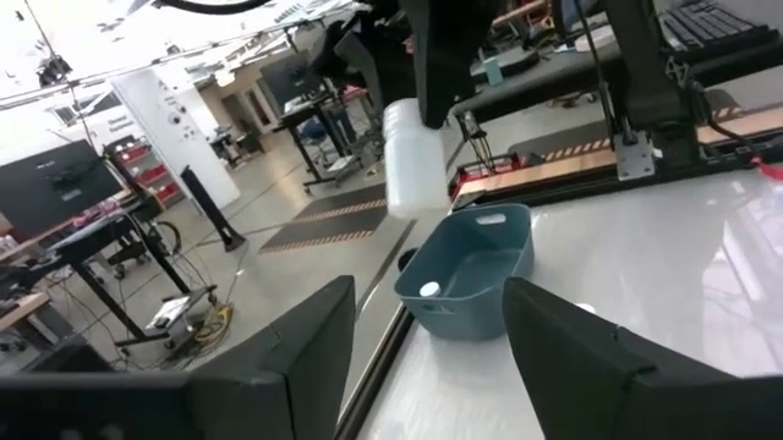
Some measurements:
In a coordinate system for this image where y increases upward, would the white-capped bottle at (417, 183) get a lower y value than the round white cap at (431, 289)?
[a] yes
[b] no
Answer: [b]
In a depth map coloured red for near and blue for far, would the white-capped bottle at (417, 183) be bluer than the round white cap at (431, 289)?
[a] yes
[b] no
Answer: [b]
